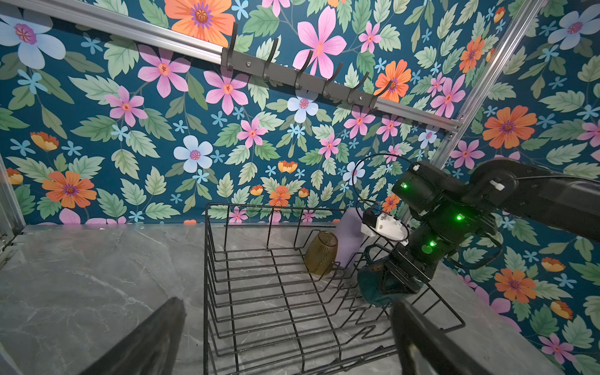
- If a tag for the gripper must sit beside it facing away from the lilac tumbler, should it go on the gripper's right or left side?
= left
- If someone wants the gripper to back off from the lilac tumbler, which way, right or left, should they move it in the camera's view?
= left
